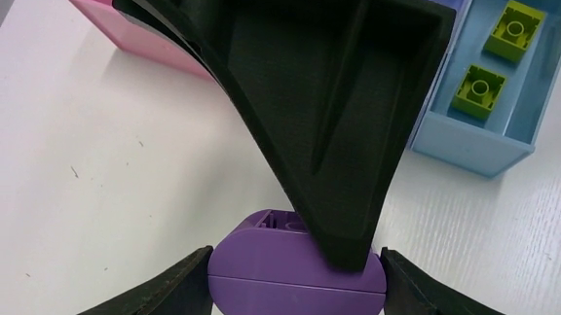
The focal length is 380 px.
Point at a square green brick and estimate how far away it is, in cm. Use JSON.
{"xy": [477, 96], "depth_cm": 30.7}
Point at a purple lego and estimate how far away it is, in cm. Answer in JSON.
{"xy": [274, 284], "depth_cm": 13.1}
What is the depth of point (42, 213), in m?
0.350
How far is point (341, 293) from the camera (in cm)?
13.0
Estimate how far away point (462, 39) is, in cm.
33.8
